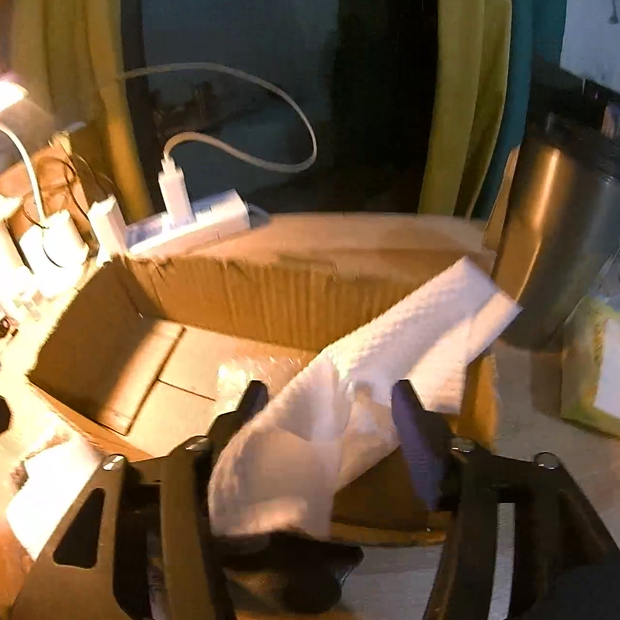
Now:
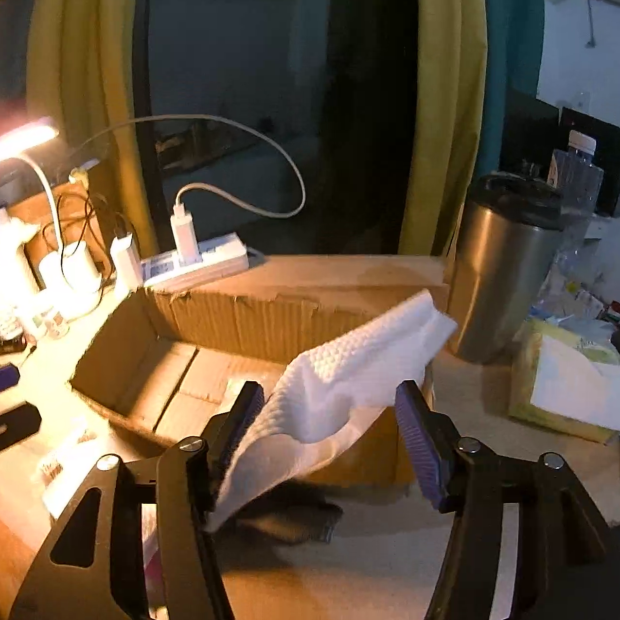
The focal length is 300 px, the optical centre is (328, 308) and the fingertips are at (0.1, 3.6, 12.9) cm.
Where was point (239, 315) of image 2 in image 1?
[230, 285]
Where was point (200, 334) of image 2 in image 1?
[186, 309]
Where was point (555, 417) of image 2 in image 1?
[612, 420]
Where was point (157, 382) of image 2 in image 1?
[134, 370]
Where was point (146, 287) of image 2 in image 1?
[125, 255]
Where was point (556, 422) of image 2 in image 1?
[609, 425]
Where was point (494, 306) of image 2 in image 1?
[554, 276]
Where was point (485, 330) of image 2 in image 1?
[540, 307]
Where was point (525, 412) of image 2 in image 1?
[580, 412]
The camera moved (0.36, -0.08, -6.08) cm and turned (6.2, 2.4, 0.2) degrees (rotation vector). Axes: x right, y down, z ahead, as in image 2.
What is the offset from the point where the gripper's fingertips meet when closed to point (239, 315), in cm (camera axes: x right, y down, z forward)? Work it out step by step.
Same point in image 1: (230, 285)
Lens distortion: small
With the camera's turn undone = (230, 285) rotated by (-6.2, -2.4, -0.2) degrees = (216, 318)
Parallax in x = 216 - 239 = -23 px
Pixels from centre = 216 - 328 = -112 px
Depth = (focal length * move right - pixels from centre * move ahead) / parallax = (300 * 0.36 - (-112) * (-6.08)) / (-23) = (108 - 680.96) / (-23) = -572.96 / (-23) = 24.9 cm
Right of the camera ~ -7.6 cm
Down from the camera ~ 0.6 cm
Offset = (right, down, depth) - fingertips = (-7.6, 0.6, 24.9) - (0.1, 3.6, 12.9) = (-7.7, -3.0, 12.0) cm
Would the fingertips close on that exact spot? no
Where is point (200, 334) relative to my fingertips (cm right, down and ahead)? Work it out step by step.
Same point in image 1: (186, 309)
Lens distortion: small
With the camera's turn undone = (186, 309) rotated by (-6.2, -2.4, -0.2) degrees = (169, 343)
Parallax in x = 169 - 200 = -31 px
Pixels from centre = 169 - 328 = -159 px
Depth = (focal length * move right - pixels from centre * move ahead) / parallax = (300 * 0.36 - (-159) * (-6.08)) / (-31) = (108 - 966.72) / (-31) = -858.72 / (-31) = 27.7 cm
Right of the camera ~ -12.6 cm
Down from the camera ~ 2.5 cm
Offset = (right, down, depth) - fingertips = (-12.6, 2.5, 27.7) - (0.1, 3.6, 12.9) = (-12.7, -1.1, 14.8) cm
Would the fingertips close on that exact spot? no
